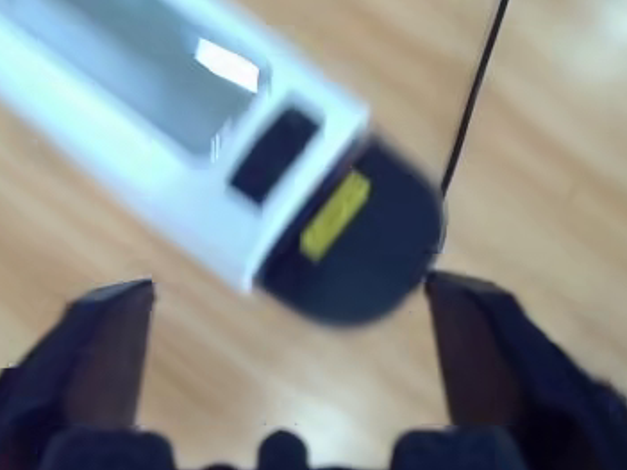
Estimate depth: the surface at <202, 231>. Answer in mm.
around 245 millimeters

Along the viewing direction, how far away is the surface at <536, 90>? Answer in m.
around 0.480 meters

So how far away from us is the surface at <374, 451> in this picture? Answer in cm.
around 42.1 centimeters

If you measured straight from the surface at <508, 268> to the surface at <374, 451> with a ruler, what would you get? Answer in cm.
around 18.8 centimeters

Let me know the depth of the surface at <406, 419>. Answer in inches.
around 16.8 inches

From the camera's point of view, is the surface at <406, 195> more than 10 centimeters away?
yes

